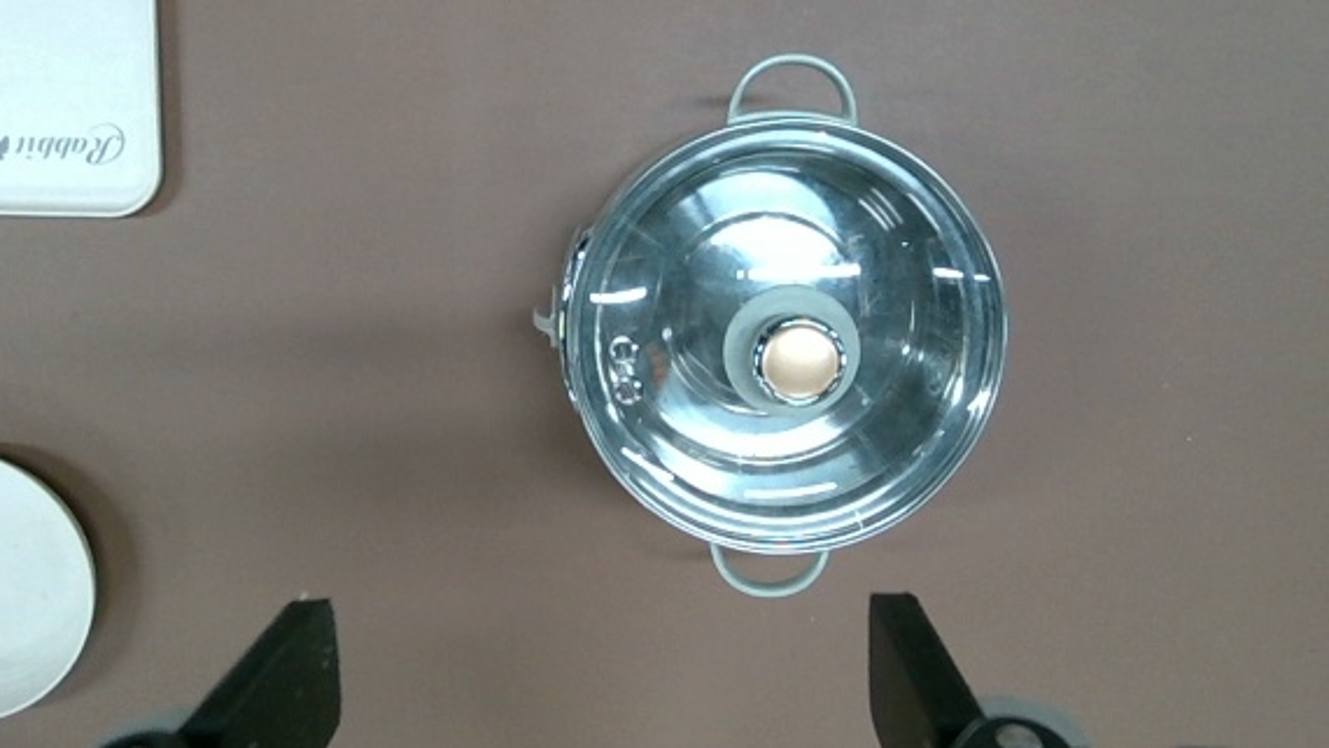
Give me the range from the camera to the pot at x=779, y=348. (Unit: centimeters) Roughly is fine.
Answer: It's about 44 centimeters away.
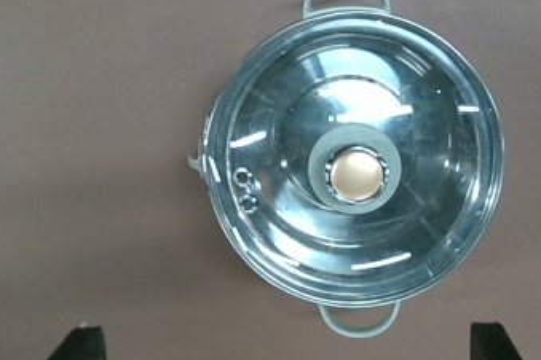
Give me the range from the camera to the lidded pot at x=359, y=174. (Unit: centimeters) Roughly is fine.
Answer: It's about 45 centimeters away.
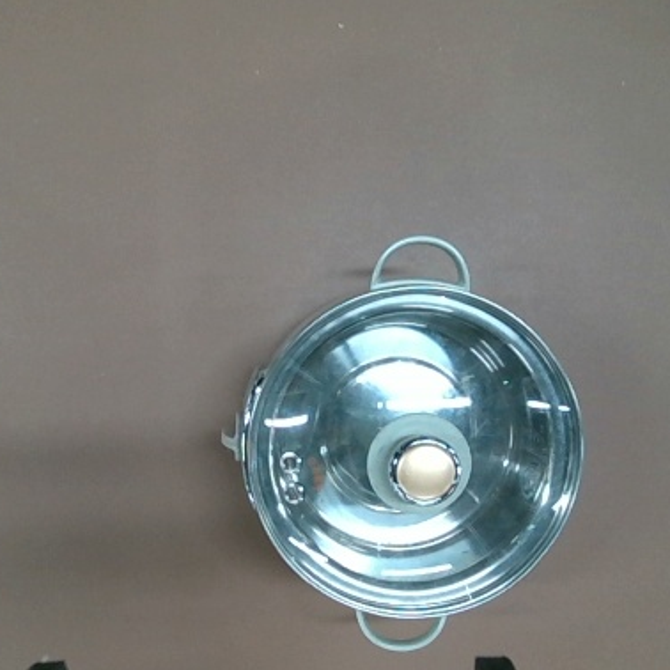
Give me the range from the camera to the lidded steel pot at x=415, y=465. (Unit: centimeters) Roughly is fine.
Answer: It's about 44 centimeters away.
